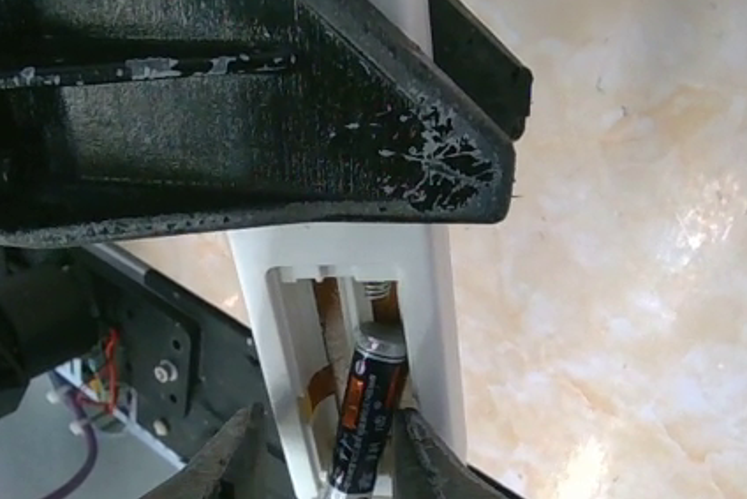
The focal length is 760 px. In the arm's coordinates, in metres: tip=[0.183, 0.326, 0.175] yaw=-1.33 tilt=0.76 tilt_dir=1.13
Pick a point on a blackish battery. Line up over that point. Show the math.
Blackish battery: at (363, 434)
Going straight down, the gripper lands at: (329, 418)
Gap right in the picture ≈ 0.008 m
Gap up in the picture ≈ -0.001 m
Picture right, in the arm's axes = (cos(yaw), sin(yaw)) = (cos(-1.33), sin(-1.33)) = (0.238, -0.971)
Picture up, in the arm's axes = (-sin(yaw), cos(yaw)) = (0.971, 0.238)
Move = gap right × picture right + gap up × picture up = 0.008 × (0.238, -0.971) + (-0.001) × (0.971, 0.238) = (0.001, -0.008) m
New position = tip + move = (0.183, 0.326) + (0.001, -0.008) = (0.184, 0.318) m
Length of the move = √(0.001² + (-0.008)²) = 0.008 m
Already lined up (within 0.02 m)? 0.008 < 0.02, so yes
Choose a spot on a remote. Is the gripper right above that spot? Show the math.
Remote: at (437, 335)
Going straight down, the gripper lands at: (329, 418)
Gap right in the picture ≈ 0.021 m
Gap up in the picture ≈ 0.023 m
Picture right, in the arm's axes = (cos(yaw), sin(yaw)) = (cos(-1.33), sin(-1.33)) = (0.238, -0.971)
Picture up, in the arm's axes = (-sin(yaw), cos(yaw)) = (0.971, 0.238)
Move = gap right × picture right + gap up × picture up = 0.021 × (0.238, -0.971) + 0.023 × (0.971, 0.238) = (0.027, -0.015) m
New position = tip + move = (0.183, 0.326) + (0.027, -0.015) = (0.210, 0.311) m
Length of the move = √(0.027² + (-0.015)²) = 0.031 m
Lined up (within 0.02 m)? 0.031 ≥ 0.02, so no
